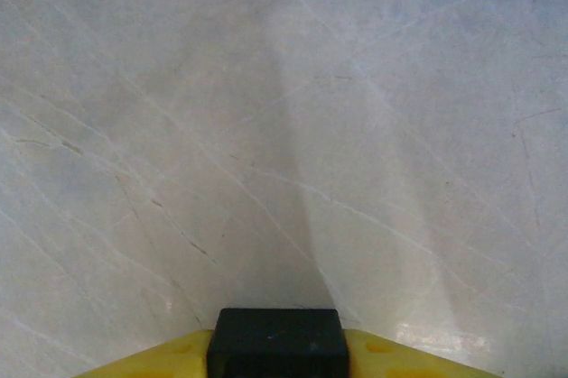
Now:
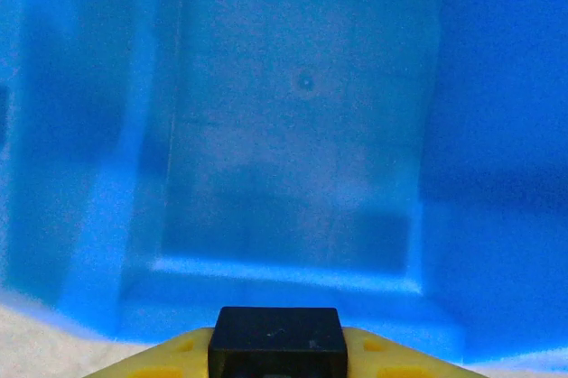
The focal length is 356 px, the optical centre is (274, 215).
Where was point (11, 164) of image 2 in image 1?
moved
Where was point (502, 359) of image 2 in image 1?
out of view
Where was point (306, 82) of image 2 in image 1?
out of view
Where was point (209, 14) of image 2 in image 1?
out of view
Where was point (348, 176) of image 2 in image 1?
out of view
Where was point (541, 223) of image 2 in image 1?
out of view
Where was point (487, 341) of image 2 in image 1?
out of view
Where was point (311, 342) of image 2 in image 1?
on the gripper
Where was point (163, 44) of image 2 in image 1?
out of view
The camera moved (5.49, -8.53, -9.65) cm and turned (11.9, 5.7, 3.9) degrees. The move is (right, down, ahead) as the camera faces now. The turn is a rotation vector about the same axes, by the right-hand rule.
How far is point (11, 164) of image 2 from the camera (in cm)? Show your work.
Match in image 1: it moved, so can't triangulate
Depth ≈ 6.4 cm
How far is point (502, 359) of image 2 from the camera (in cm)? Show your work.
Match in image 1: out of view, so can't triangulate
Depth ≈ 11.4 cm
